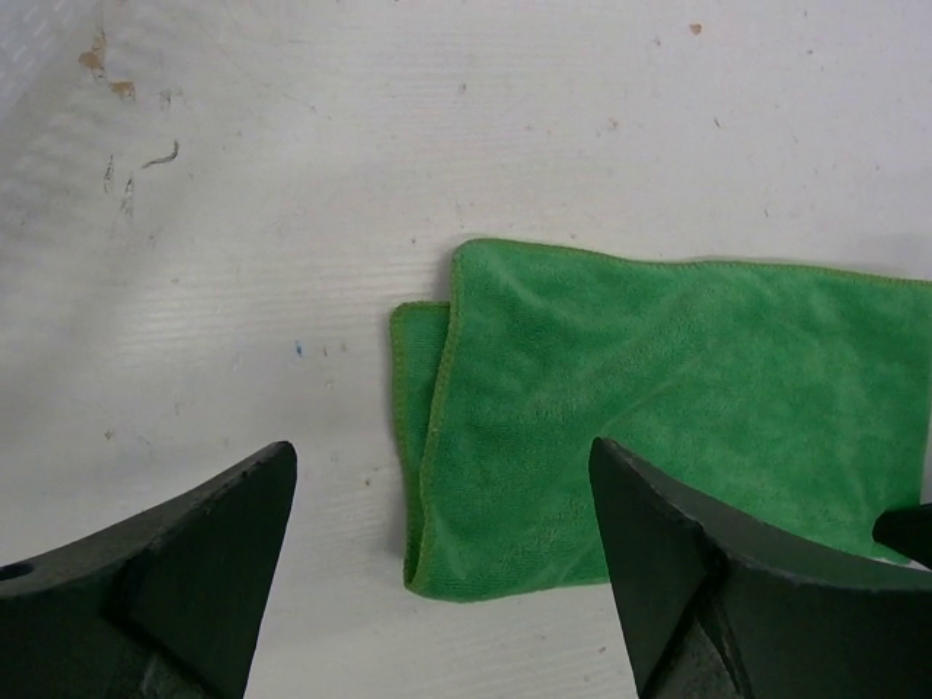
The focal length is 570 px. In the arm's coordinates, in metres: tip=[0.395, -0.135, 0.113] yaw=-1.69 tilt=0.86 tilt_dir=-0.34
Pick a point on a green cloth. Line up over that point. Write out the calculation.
Green cloth: pixel (772, 385)
Where the gripper would land: (398, 409)
Error right in the picture ~ 0.187 m
Error up in the picture ~ 0.008 m
Picture right, in the arm's axes = (cos(yaw), sin(yaw)) = (cos(-1.69), sin(-1.69)) = (-0.119, -0.993)
Picture up, in the arm's axes = (-sin(yaw), cos(yaw)) = (0.993, -0.119)
Move = error right * picture right + error up * picture up = 0.187 * (-0.119, -0.993) + 0.008 * (0.993, -0.119) = (-0.014, -0.187) m
New position = tip + move = (0.395, -0.135) + (-0.014, -0.187) = (0.381, -0.322) m
Distance to move = sqrt((-0.014)**2 + (-0.187)**2) = 0.188 m
Lined up to begin with (within 0.02 m)? 0.188 >= 0.02, so no
